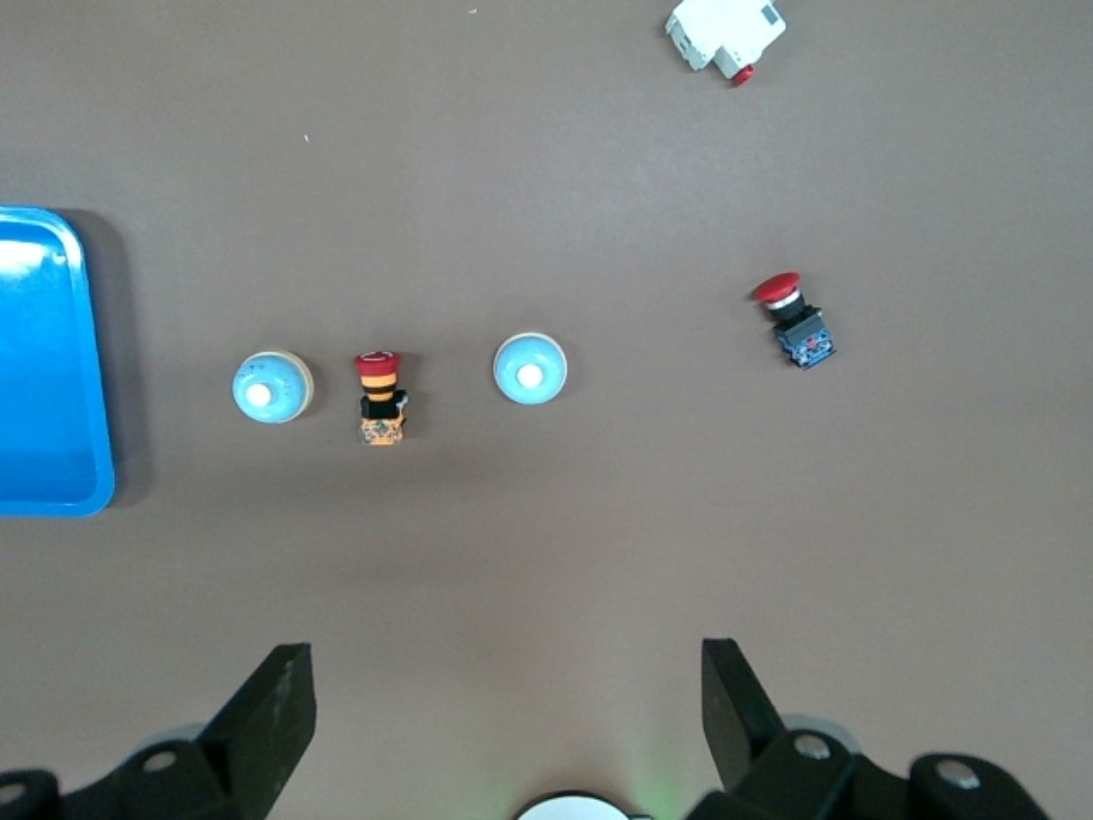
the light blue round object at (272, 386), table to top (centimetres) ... 4.3
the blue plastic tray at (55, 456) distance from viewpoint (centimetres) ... 59.6
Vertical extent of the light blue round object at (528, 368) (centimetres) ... 3.9
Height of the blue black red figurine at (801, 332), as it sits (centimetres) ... 3.0
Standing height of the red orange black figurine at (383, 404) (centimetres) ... 3.3
